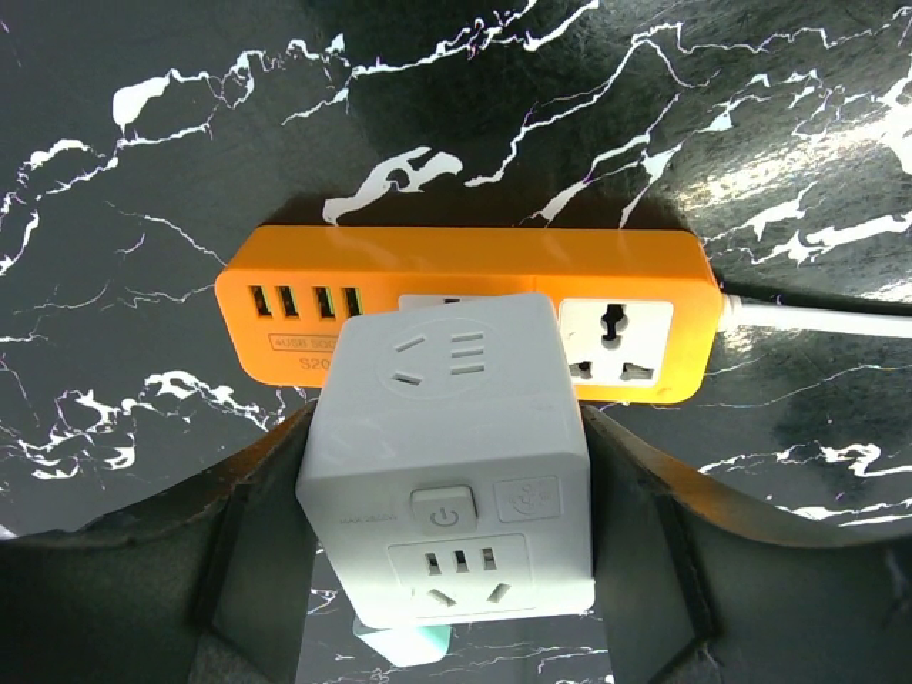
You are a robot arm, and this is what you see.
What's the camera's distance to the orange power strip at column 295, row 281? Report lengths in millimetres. Maybe 173 millimetres.
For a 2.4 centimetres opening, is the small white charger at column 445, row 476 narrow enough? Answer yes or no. No.
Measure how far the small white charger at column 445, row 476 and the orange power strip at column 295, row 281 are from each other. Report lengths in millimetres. I get 93 millimetres.
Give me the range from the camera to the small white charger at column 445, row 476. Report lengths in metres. The small white charger at column 445, row 476 sits about 0.107 metres away.
